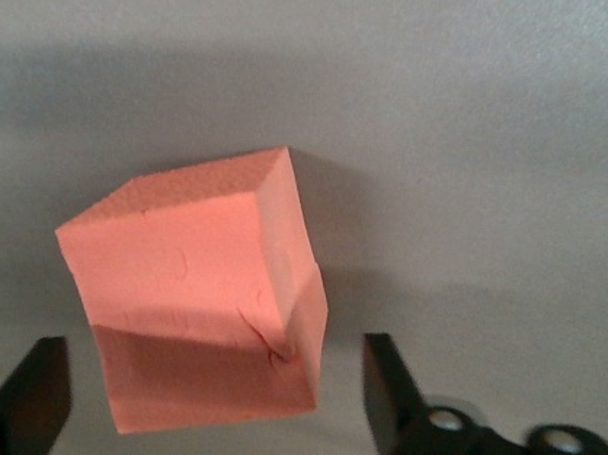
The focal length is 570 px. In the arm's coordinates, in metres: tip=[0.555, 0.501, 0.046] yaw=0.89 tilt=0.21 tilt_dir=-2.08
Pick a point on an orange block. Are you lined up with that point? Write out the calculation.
Orange block: pixel (200, 291)
Spot straight below the gripper: (216, 350)
Offset right in the picture: about 0.000 m
Offset up in the picture: about 0.024 m
Picture right, in the arm's axes = (cos(yaw), sin(yaw)) = (cos(0.89), sin(0.89)) = (0.629, 0.777)
Picture up, in the arm's axes = (-sin(yaw), cos(yaw)) = (-0.777, 0.629)
Move = offset right * picture right + offset up * picture up = 0.000 * (0.629, 0.777) + 0.024 * (-0.777, 0.629) = (-0.019, 0.015) m
Goal = tip + move = (0.555, 0.501) + (-0.019, 0.015) = (0.536, 0.516) m
Distance to move = sqrt((-0.019)^2 + 0.015^2) = 0.024 m
Lined up (within 0.02 m)? 0.024 >= 0.02, so no
